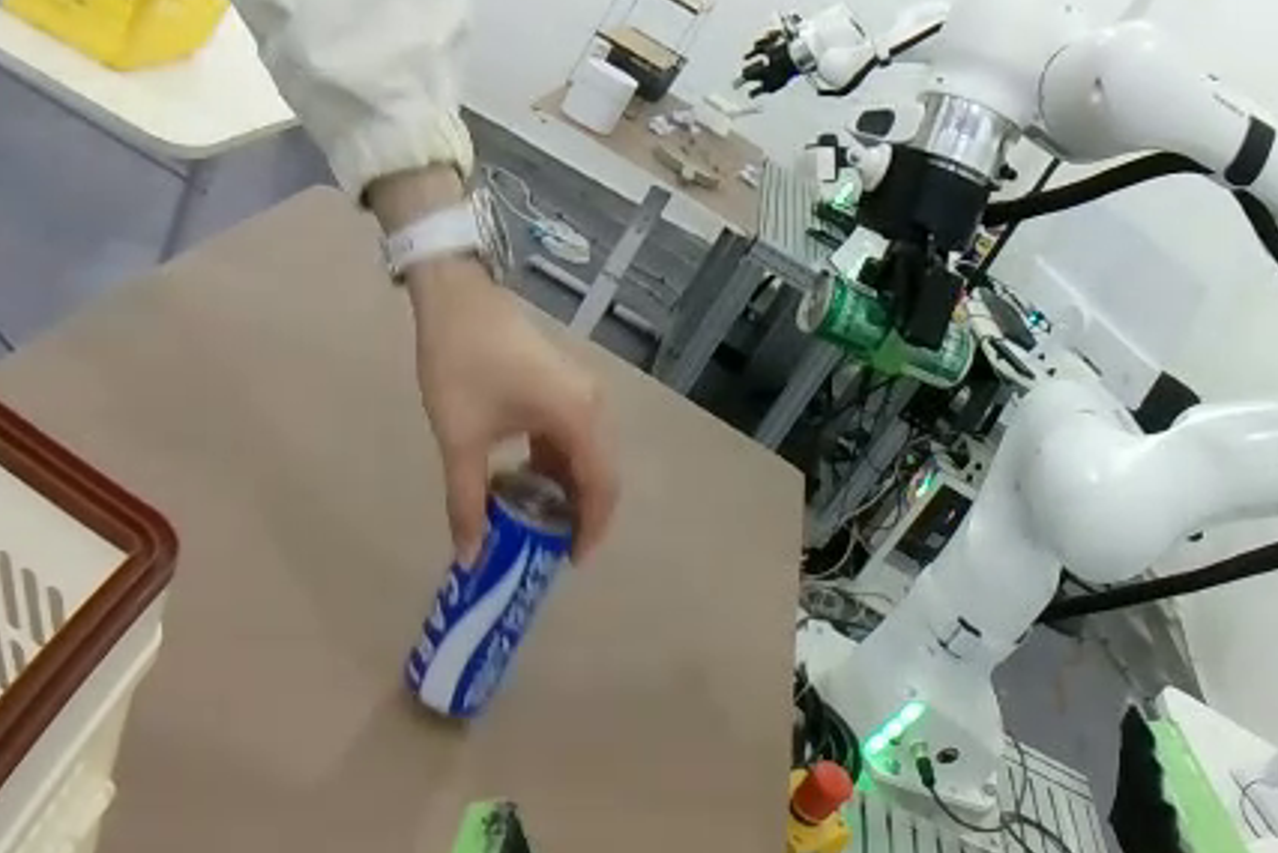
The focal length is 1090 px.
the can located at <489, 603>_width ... 1.9in.
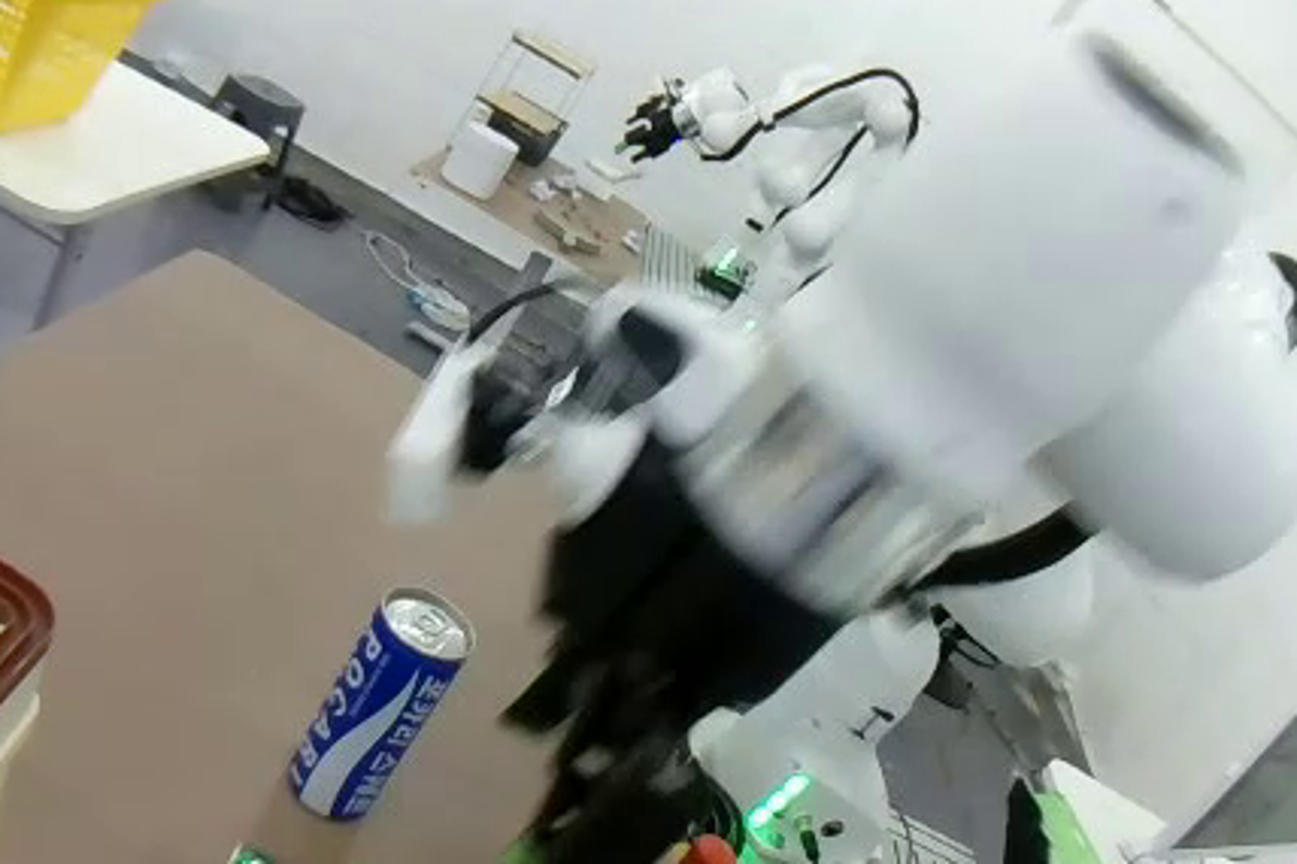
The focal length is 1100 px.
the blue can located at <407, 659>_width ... 1.9in.
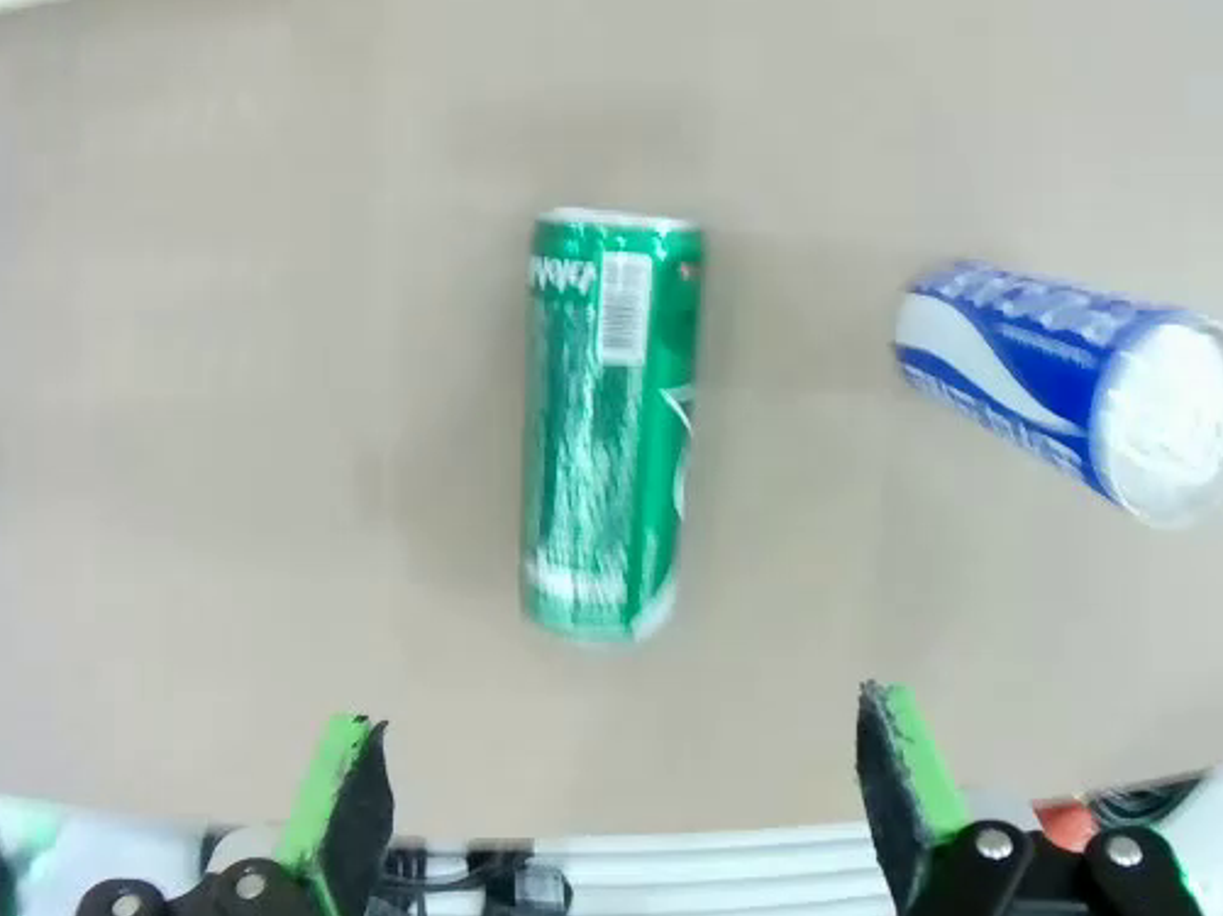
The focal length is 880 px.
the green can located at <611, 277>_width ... 1.9in.
